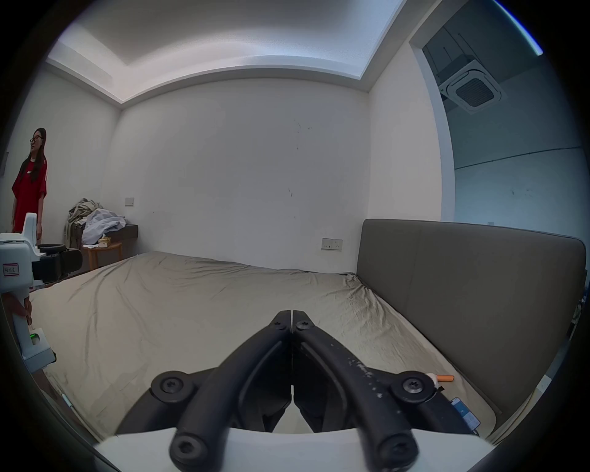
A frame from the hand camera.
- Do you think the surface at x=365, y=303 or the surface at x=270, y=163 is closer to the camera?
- the surface at x=365, y=303
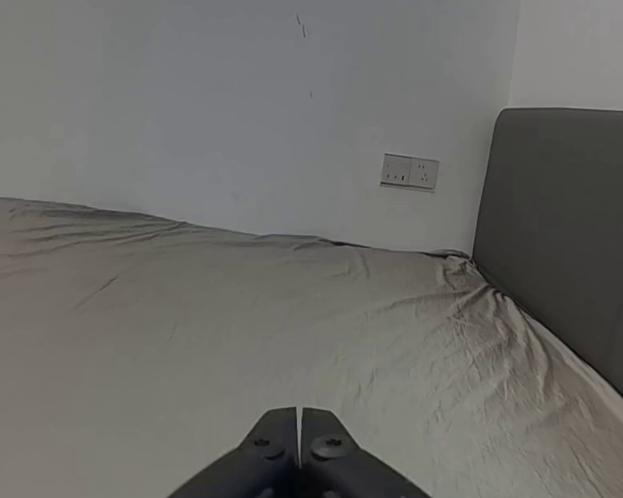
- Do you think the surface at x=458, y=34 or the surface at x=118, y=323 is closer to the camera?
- the surface at x=118, y=323
